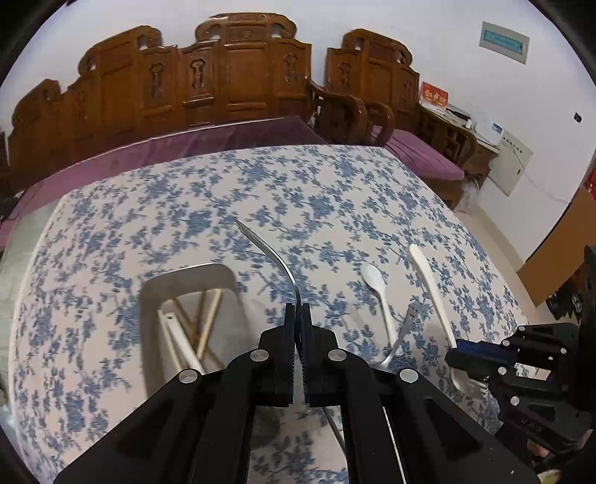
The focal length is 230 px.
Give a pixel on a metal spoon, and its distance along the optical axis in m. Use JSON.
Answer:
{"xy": [406, 328], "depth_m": 0.281}

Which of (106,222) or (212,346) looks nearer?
(212,346)

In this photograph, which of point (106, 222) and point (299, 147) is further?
point (299, 147)

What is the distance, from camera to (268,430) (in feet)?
0.629

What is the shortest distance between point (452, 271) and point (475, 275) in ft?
0.230

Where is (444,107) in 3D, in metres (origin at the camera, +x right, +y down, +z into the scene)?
(1.116, -1.112, 1.210)

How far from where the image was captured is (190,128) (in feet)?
3.141

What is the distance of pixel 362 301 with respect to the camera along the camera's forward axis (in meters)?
0.311

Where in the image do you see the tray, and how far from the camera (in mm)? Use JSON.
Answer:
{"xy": [152, 294], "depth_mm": 244}

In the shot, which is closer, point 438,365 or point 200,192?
point 438,365

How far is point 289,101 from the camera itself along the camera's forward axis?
3.393ft

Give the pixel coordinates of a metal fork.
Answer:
(268, 253)

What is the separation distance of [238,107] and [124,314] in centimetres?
111.1

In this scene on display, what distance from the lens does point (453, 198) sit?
1100 millimetres

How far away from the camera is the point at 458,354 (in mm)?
126

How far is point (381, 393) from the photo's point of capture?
0.219 feet

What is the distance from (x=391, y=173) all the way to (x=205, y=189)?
48.2 cm

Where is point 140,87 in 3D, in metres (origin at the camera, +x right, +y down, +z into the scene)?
(-0.797, -0.843, 0.718)

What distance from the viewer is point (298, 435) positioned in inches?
7.52

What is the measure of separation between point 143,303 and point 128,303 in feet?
0.248
